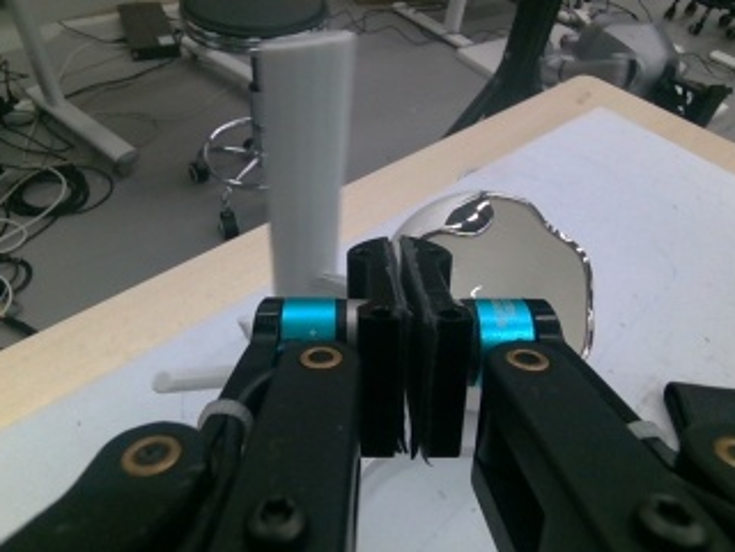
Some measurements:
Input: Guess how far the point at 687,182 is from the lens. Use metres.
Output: 0.558 m.
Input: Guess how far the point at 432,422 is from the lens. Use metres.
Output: 0.086 m.
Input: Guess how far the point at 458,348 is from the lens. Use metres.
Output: 0.083 m.
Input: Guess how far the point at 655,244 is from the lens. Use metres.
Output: 0.487 m.
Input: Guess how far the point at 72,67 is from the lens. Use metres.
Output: 1.861 m.
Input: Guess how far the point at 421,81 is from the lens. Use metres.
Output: 2.045 m.
